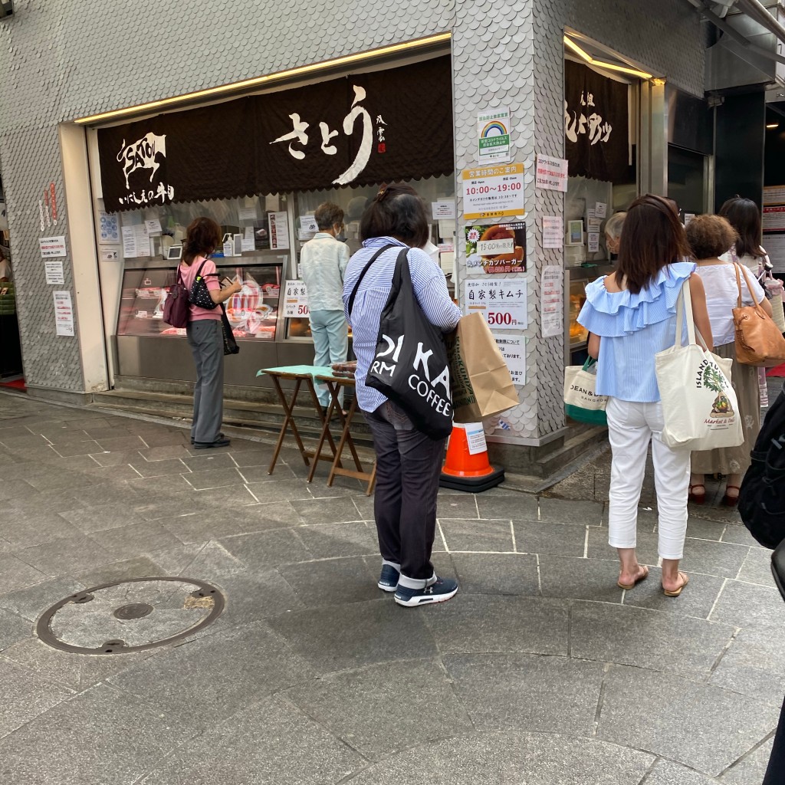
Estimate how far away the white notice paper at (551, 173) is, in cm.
580.9
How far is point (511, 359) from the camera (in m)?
5.887
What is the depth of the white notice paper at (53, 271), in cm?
922.7
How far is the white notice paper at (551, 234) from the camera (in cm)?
587.1
